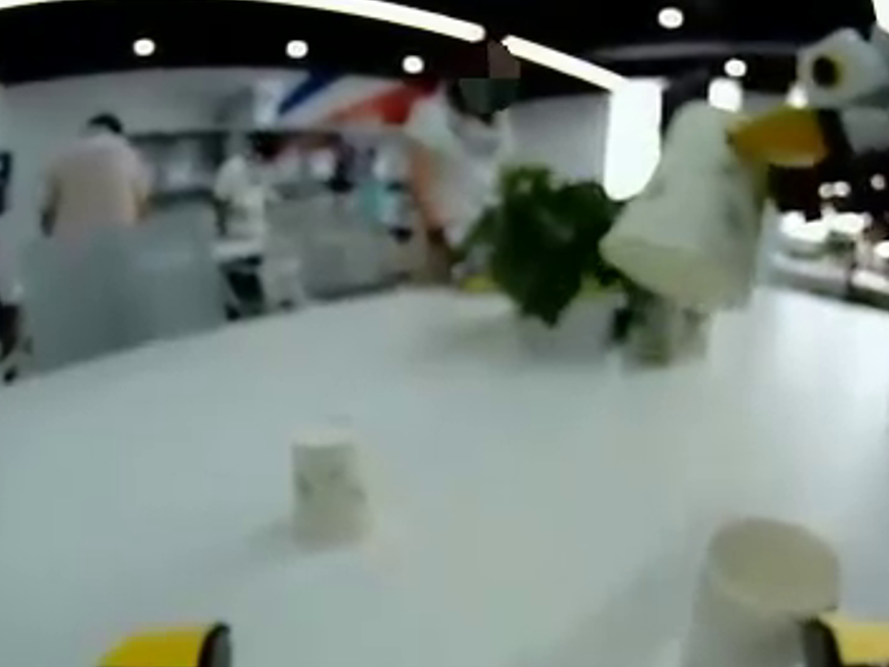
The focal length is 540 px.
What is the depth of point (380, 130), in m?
5.169
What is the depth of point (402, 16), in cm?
329.6
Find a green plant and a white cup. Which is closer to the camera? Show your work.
Green plant: at (541, 233), depth ≈ 77.0 cm
White cup: at (766, 584), depth ≈ 20.3 cm
Comparison: 20.3 < 77.0
Answer: white cup
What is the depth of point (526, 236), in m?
0.798
